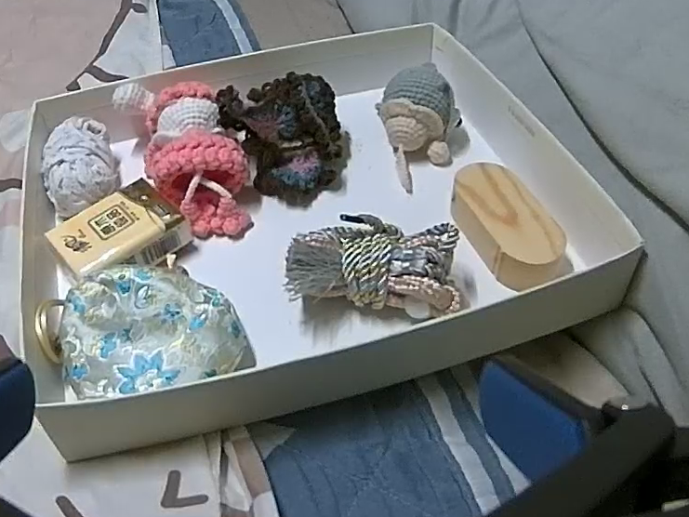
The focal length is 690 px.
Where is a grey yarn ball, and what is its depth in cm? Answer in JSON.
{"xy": [79, 166], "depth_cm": 43.2}
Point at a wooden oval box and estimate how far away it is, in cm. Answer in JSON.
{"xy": [510, 241], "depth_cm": 36.9}
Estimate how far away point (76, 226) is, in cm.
40.3
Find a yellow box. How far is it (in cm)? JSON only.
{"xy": [114, 236], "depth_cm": 39.2}
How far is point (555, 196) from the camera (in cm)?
39.7
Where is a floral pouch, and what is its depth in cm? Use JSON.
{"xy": [156, 334], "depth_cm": 33.2}
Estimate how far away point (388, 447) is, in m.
0.310
